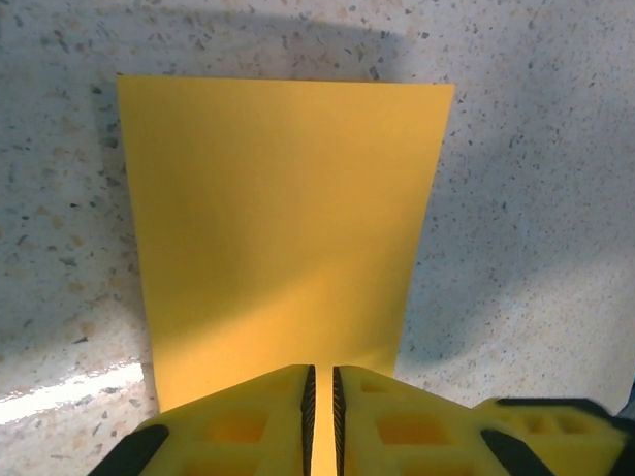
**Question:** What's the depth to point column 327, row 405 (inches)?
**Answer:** It's 6.4 inches away.

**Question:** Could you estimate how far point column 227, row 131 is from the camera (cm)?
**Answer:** About 10.6 centimeters from the camera.

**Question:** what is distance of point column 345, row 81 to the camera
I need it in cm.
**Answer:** 12.7 centimeters or so.

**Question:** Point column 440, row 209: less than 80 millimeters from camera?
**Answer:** No

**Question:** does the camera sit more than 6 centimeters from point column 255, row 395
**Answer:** Yes

